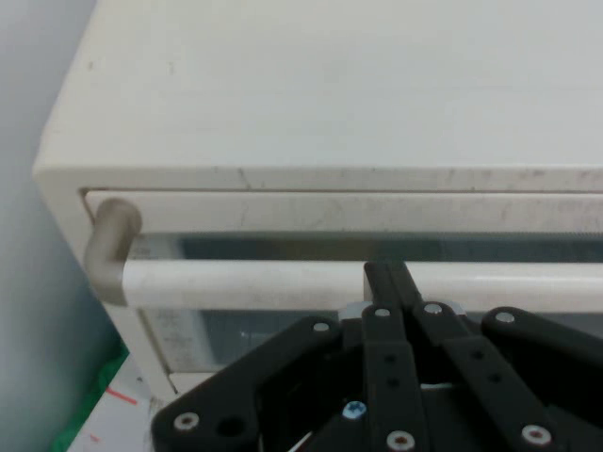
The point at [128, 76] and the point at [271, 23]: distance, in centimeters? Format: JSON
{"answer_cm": 8.9}
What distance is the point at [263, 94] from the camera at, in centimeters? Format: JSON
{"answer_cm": 29.2}
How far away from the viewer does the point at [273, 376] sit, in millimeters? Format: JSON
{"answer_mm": 121}
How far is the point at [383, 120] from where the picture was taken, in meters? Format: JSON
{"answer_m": 0.279}
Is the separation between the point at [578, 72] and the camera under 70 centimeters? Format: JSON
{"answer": true}
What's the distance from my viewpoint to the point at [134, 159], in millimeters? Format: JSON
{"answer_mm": 265}
